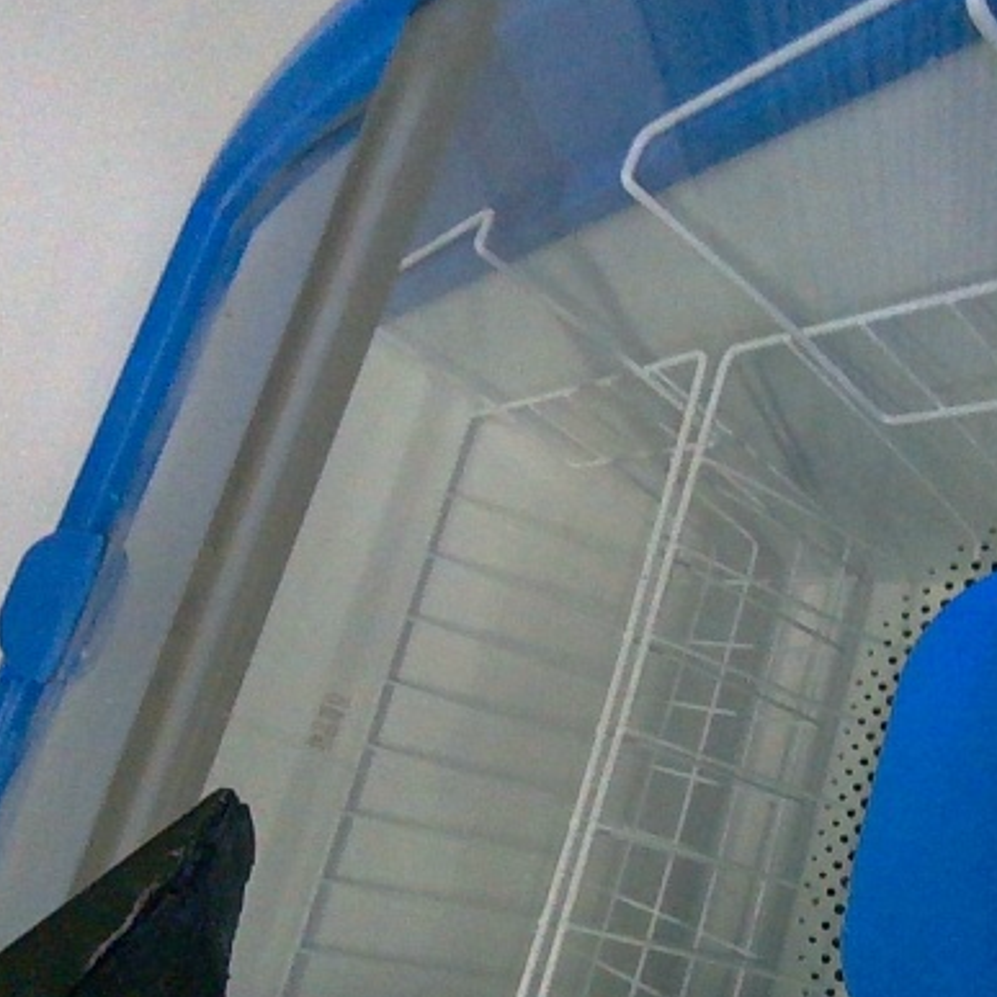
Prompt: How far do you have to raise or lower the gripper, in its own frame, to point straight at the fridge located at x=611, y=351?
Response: 6.9 centimeters down.

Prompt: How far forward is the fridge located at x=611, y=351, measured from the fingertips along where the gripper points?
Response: 42.2 centimeters.

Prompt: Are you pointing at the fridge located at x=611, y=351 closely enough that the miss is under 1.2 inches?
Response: No.

